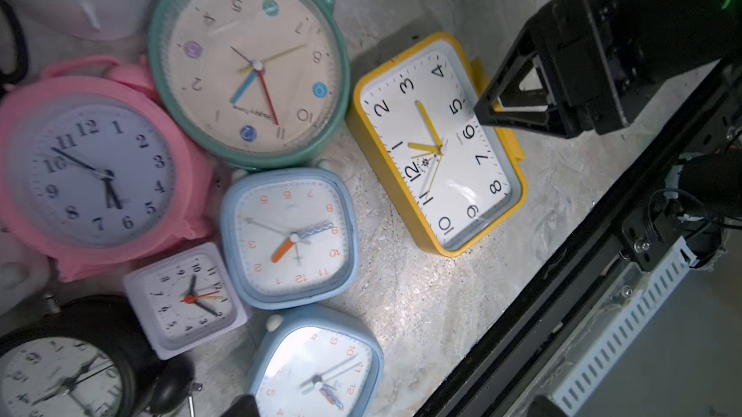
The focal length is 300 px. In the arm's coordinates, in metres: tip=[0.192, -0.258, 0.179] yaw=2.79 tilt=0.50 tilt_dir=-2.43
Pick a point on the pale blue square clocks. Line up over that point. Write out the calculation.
Pale blue square clocks: at (290, 235)
Where the gripper would land: (344, 290)
Error right in the picture ≈ -0.041 m
Error up in the picture ≈ 0.047 m
Picture right, in the arm's axes = (cos(yaw), sin(yaw)) = (cos(2.79), sin(2.79)) = (-0.939, 0.344)
Picture up, in the arm's axes = (-sin(yaw), cos(yaw)) = (-0.344, -0.939)
Move = error right * picture right + error up * picture up = -0.041 * (-0.939, 0.344) + 0.047 * (-0.344, -0.939) = (0.022, -0.058) m
Goal = tip + move = (0.192, -0.258) + (0.022, -0.058) = (0.214, -0.316) m
Length of the move = sqrt(0.022^2 + (-0.058)^2) = 0.062 m
Lined up before moving (within 0.02 m)? 0.062 >= 0.02, so no
